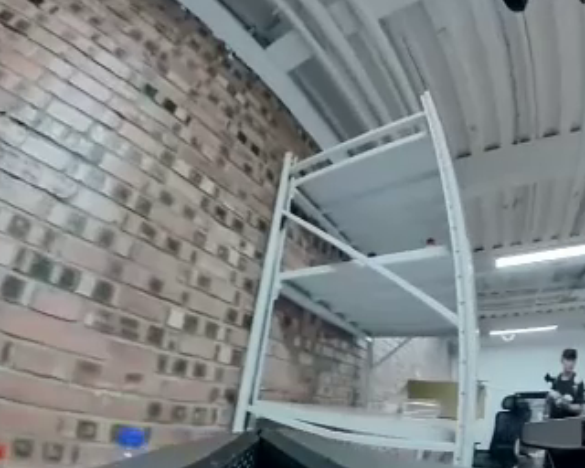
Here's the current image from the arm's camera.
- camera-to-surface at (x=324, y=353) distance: 115.2 cm
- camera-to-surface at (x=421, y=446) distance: 39.5 cm
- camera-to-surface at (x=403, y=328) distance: 123.0 cm
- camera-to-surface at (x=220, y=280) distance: 78.5 cm
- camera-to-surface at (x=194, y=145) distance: 83.1 cm
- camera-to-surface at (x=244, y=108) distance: 109.1 cm
